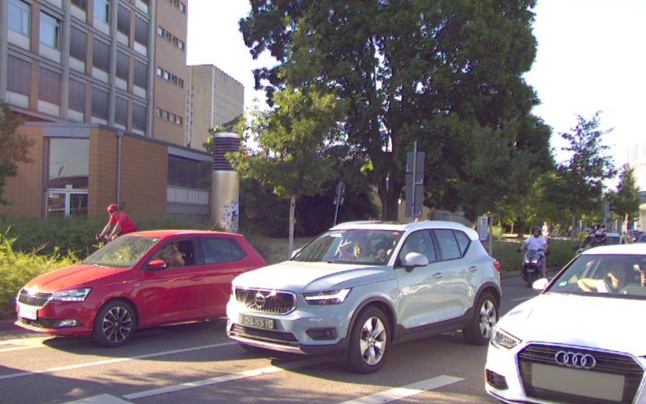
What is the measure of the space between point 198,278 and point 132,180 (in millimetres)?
20942

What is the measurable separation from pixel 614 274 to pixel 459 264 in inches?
82.8

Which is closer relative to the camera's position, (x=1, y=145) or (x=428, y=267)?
(x=428, y=267)

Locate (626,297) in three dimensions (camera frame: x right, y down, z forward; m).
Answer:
(2.40, 0.74, 5.70)

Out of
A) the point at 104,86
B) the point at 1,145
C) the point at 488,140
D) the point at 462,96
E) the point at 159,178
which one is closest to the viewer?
the point at 1,145

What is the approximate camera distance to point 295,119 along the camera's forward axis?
48.1 feet

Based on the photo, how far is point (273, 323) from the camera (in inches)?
273

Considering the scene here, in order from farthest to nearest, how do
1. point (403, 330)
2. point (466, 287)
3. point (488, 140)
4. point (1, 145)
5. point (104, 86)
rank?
1. point (104, 86)
2. point (488, 140)
3. point (1, 145)
4. point (466, 287)
5. point (403, 330)

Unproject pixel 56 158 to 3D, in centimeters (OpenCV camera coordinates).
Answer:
(-1156, -185, 2768)

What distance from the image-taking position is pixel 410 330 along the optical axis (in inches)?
306

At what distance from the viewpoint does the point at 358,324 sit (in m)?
7.00

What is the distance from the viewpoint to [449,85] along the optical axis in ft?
107

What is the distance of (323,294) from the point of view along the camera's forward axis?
6970 mm

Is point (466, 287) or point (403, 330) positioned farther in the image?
point (466, 287)

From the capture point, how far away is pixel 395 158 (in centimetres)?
3593

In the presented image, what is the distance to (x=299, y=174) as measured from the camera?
54.4ft

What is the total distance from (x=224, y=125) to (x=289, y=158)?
1200 centimetres

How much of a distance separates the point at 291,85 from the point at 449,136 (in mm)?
19239

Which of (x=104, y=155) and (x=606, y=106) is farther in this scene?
(x=606, y=106)

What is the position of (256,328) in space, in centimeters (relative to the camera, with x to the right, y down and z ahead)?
(-75, 137, 742)

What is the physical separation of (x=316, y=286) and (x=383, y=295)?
82 centimetres

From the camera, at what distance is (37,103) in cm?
4152

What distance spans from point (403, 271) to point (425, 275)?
0.42 m
